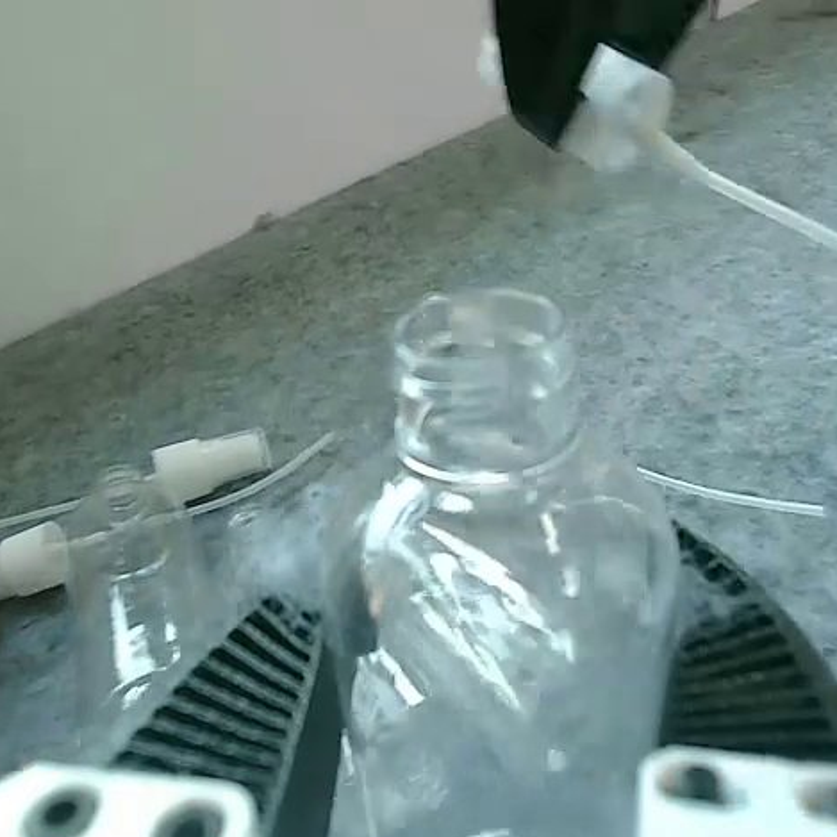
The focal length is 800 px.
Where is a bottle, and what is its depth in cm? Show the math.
Position in the image: (504, 584)
Edges: (329, 572), (679, 572)
Size in the image = 679 - 329 = 350 px
True size ~ 4.8 cm
Depth = focal length * true size / size in the image = 800 * 4.8 / 350 = 11.0 cm
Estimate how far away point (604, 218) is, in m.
0.416
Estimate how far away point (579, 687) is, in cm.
10.5
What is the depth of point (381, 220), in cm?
46.0
